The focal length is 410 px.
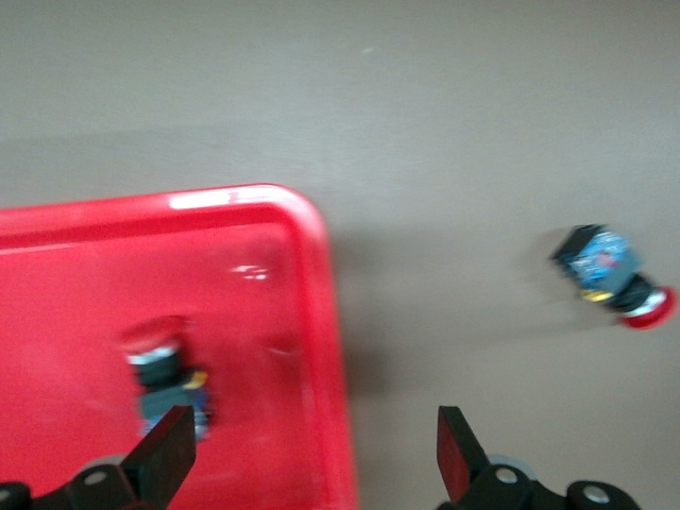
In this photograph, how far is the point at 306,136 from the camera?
267 millimetres

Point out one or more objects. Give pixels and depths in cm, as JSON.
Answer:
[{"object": "red button", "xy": [162, 368], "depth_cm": 24.6}, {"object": "red tray", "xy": [320, 320], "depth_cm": 25.4}]

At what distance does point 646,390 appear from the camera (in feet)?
1.03

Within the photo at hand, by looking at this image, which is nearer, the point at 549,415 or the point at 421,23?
the point at 421,23

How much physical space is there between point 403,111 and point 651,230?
204mm

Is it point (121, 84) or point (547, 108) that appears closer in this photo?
point (121, 84)

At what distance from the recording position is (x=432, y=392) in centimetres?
29.7

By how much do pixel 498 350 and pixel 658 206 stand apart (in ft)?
0.51

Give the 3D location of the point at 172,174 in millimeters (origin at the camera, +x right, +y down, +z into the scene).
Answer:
(-109, -54, 262)

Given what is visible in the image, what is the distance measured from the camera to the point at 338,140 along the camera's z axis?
26.9 centimetres

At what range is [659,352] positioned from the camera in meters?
0.31

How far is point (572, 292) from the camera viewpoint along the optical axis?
11.78 inches

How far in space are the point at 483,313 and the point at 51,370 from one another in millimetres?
295

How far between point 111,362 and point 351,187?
0.20 meters

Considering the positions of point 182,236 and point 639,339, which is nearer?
point 182,236

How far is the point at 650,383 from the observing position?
315 millimetres

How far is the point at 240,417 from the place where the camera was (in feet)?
0.93

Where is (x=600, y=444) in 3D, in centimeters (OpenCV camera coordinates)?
(20.0, 14.4, 31.6)
